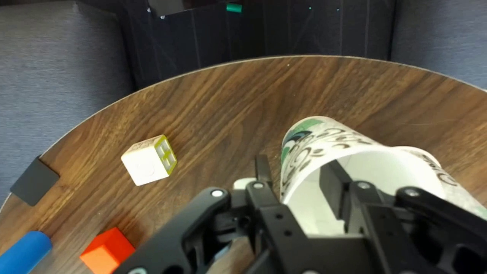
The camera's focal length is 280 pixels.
Should a gripper that must stay clear of the blue cylinder located at (23, 253) avoid moving right from the small white-and-yellow cube located at (146, 163), as seen by the camera?
No.
Would the red block located at (106, 249) mostly fit inside a crop of the image's left half?
Yes.
Would pulling the red block located at (106, 249) toward the blue cylinder located at (23, 253) mean dragging it to the right in the image?
No.
